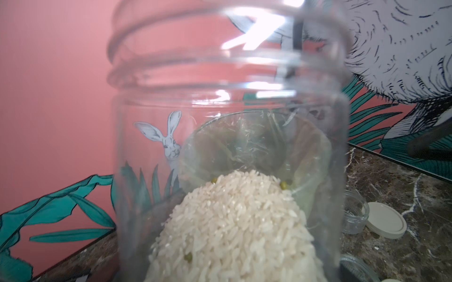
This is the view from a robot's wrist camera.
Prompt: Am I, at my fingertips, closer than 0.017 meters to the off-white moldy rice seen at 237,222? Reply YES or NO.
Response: NO.

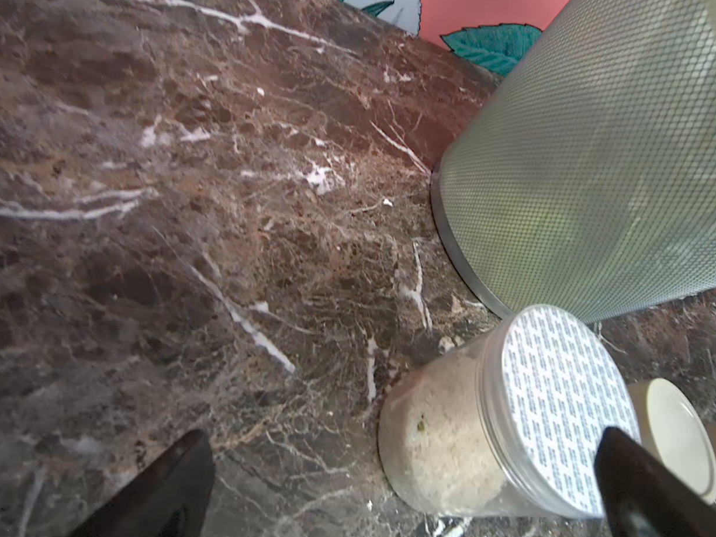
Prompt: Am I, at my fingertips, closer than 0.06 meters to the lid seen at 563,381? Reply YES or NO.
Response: NO.

